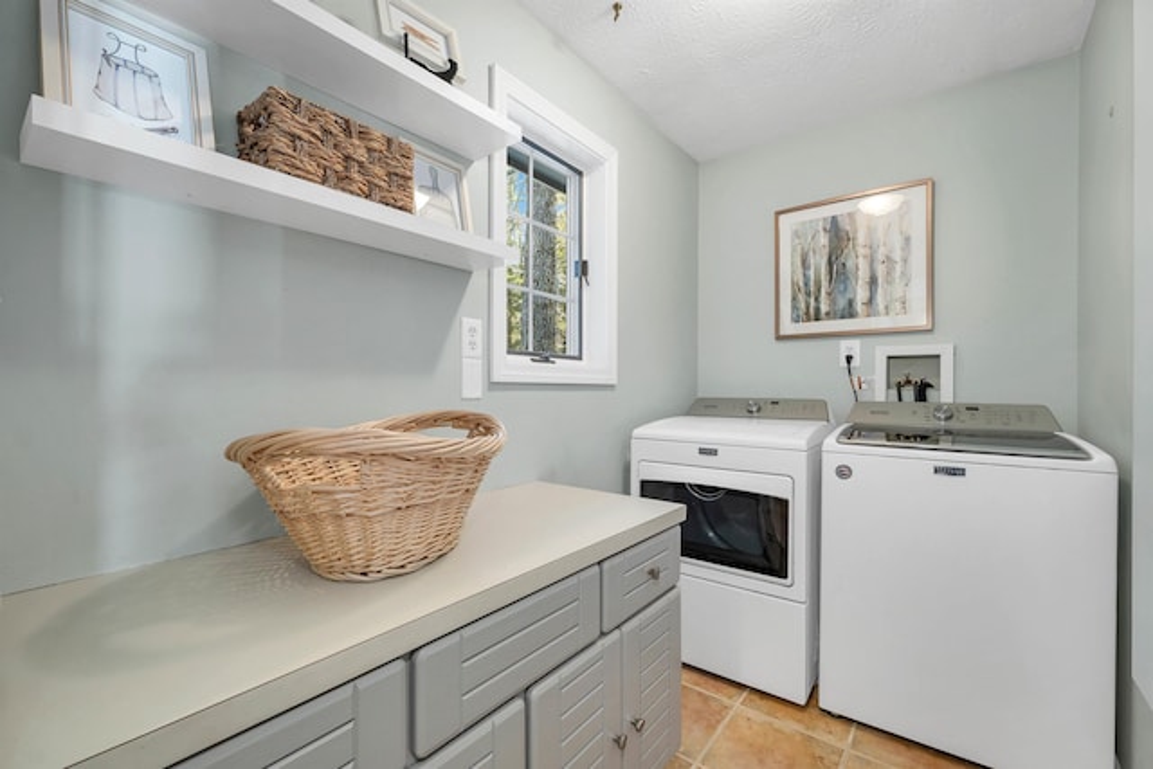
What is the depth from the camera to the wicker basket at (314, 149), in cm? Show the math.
Edge pixels: (235, 115), (414, 175)
Actual size across the view ≈ 37.7 cm
Size in pixels = √((414 − 235)² + (175 − 115)²) = 189 px
Focal length ≈ 490 px
Depth = focal length × actual size / size in pixels = 490 × 37.7 / 189 = 97.7 cm
